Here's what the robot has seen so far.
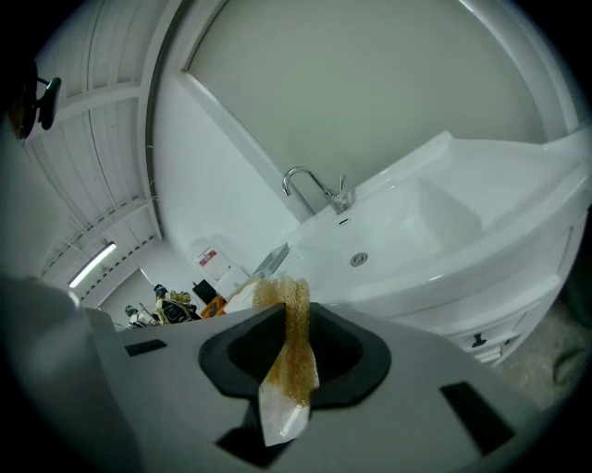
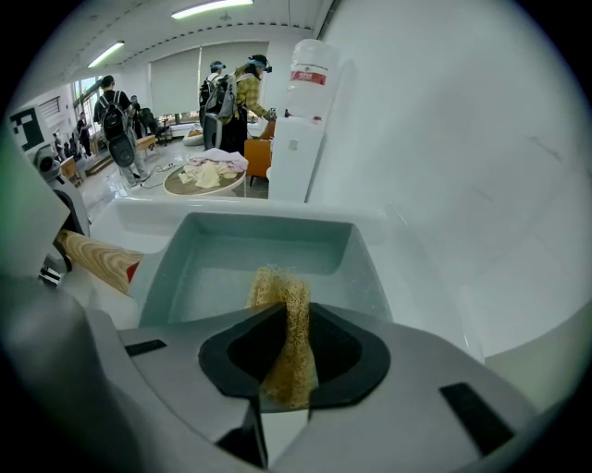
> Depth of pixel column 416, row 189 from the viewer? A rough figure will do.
19 cm.
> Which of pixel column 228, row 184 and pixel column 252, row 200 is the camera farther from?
Pixel column 228, row 184.
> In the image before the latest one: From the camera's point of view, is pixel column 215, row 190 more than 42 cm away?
Yes.
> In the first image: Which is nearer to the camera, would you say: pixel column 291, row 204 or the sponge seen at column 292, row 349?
The sponge seen at column 292, row 349.
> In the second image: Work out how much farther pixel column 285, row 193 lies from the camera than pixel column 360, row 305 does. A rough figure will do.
90 cm.
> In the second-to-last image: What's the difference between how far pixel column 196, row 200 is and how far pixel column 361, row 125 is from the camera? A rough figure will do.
67 cm.
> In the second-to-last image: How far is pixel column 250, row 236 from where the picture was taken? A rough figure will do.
106 cm.
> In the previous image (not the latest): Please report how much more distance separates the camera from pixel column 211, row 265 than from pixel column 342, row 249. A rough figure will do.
72 cm.
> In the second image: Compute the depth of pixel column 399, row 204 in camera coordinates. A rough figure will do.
23 cm.
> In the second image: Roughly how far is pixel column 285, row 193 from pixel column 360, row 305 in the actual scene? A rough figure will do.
99 cm.
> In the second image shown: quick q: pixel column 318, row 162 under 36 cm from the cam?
No.
